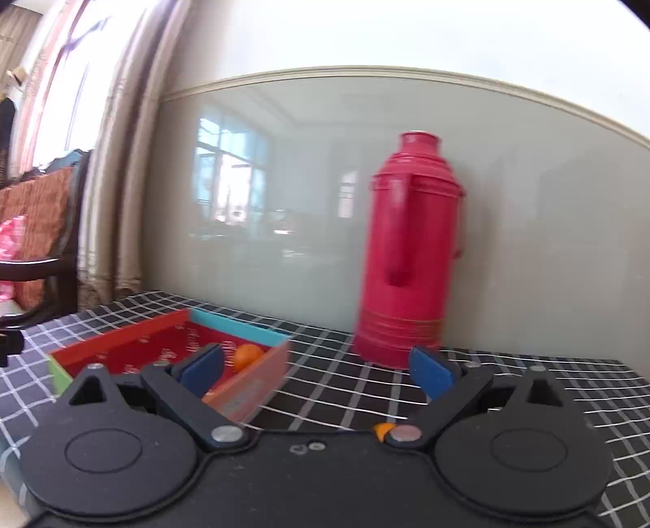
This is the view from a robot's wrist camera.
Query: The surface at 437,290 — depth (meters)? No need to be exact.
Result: about 0.42 m
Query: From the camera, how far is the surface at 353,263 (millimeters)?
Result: about 580 mm
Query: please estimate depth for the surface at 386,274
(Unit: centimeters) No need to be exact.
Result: about 40 cm
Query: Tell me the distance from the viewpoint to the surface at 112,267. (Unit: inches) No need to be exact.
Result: about 25 in
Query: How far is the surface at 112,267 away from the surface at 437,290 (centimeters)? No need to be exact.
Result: about 72 cm
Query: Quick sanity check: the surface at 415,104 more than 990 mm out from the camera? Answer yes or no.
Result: no
